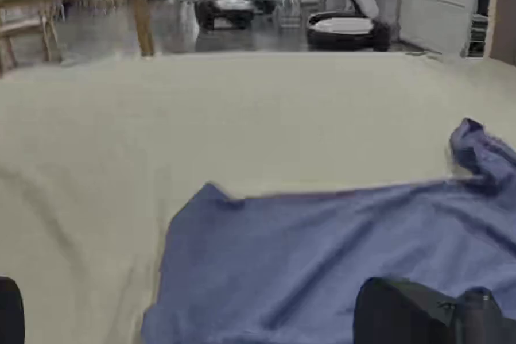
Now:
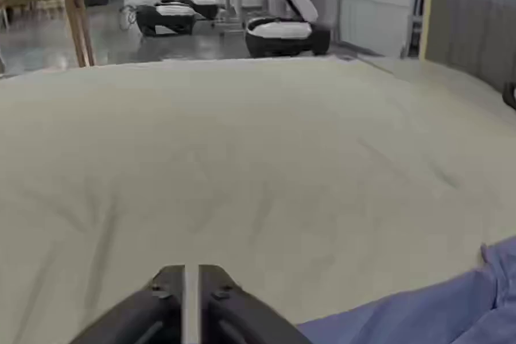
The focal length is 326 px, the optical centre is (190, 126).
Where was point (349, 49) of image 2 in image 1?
[409, 47]
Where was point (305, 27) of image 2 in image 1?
[367, 23]
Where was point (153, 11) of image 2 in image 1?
[212, 4]
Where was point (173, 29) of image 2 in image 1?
[231, 23]
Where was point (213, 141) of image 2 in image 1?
[296, 136]
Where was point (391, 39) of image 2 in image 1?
[451, 37]
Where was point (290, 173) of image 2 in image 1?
[375, 170]
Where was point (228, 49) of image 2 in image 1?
[287, 44]
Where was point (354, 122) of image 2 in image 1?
[430, 122]
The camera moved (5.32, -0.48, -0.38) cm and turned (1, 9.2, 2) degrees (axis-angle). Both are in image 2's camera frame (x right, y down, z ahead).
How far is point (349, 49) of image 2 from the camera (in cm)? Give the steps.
Same point in image 1: (409, 47)
Lens distortion: too large to triangulate
Depth ≈ 317.6 cm
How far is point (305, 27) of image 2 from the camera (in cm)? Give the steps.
Same point in image 1: (367, 23)
Lens distortion: too large to triangulate
Depth ≈ 248.5 cm
